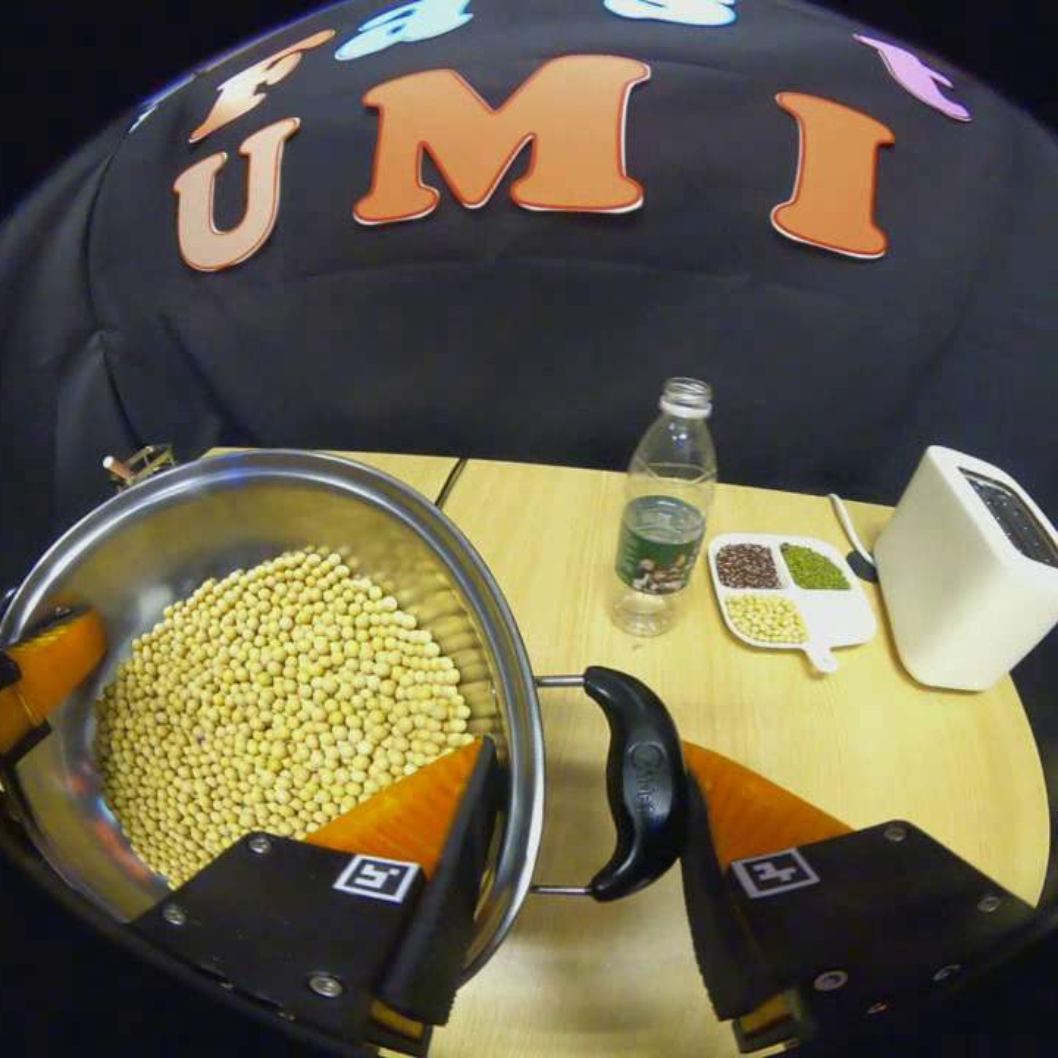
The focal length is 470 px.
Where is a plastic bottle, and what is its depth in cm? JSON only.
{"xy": [673, 460], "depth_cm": 22.5}
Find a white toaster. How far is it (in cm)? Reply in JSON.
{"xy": [948, 585], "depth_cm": 25.5}
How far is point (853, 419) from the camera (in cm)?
48.4
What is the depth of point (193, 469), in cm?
15.8
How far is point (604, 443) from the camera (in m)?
0.553
